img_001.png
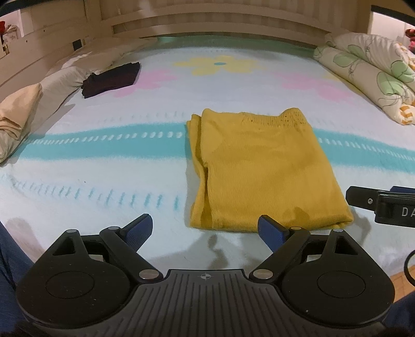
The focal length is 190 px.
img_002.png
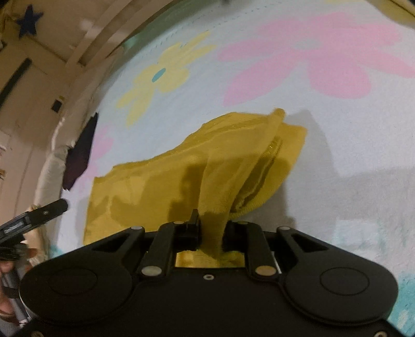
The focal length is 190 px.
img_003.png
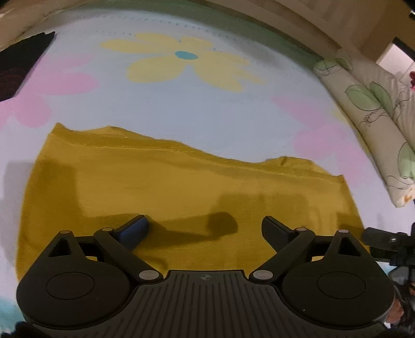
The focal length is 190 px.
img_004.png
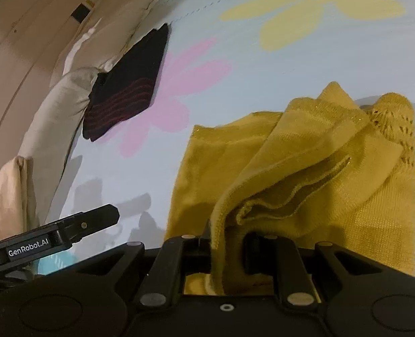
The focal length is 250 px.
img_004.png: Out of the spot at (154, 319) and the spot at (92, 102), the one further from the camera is the spot at (92, 102).
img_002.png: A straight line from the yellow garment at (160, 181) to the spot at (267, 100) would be 17cm long.
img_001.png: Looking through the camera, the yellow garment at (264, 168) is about 24cm away.
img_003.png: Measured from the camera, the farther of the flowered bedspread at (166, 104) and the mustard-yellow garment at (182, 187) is the flowered bedspread.
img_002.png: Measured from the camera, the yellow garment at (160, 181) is 23cm away.
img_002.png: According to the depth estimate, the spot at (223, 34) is 36cm from the camera.
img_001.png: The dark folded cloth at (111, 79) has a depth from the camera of 57cm.
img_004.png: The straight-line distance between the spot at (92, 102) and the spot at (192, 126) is 33cm.
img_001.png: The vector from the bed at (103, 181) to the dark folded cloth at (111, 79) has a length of 49cm.
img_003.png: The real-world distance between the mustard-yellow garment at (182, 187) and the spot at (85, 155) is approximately 10cm.
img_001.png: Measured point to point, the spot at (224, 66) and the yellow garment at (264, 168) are 54cm apart.
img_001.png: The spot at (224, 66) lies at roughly 62cm from the camera.
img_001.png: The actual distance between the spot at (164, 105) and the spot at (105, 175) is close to 23cm.
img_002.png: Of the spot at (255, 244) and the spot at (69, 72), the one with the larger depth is the spot at (69, 72).
